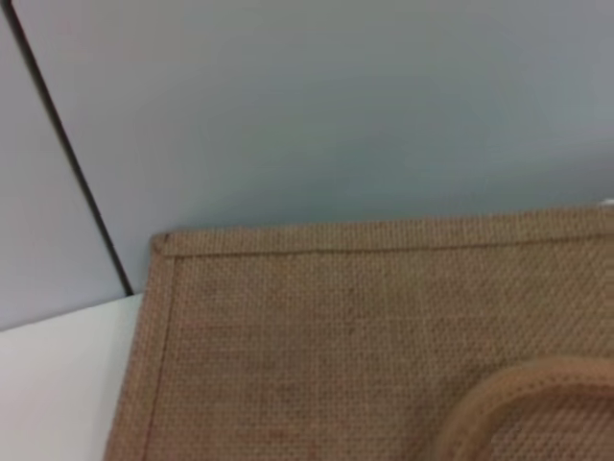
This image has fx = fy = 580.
The distance from the camera to the spot at column 15, row 353 exceeds that to the spot at column 225, row 43 by 4.7 cm.
From the lens, the spot at column 309, row 102 is about 18.9 cm away.
The depth of the spot at column 103, row 86 is 17.2 cm.
